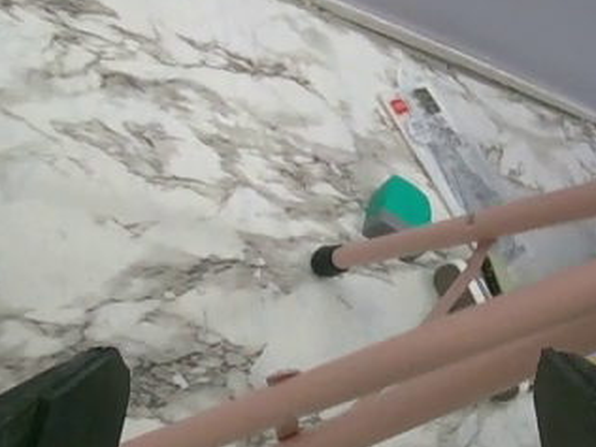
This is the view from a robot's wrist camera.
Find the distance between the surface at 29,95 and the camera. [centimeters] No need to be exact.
Looks like 41 cm.
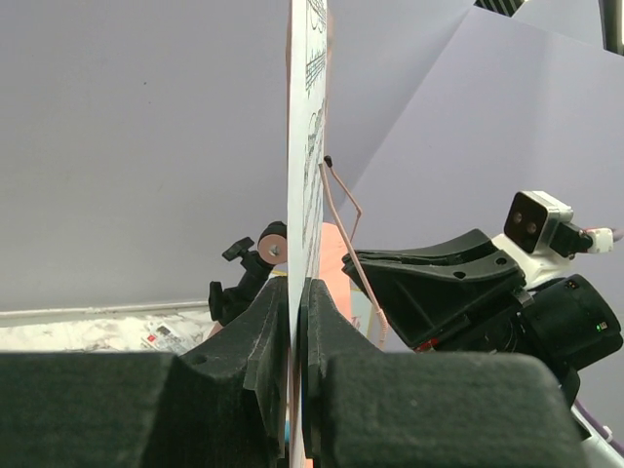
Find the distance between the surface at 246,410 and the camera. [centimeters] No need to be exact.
Looks like 6 cm.
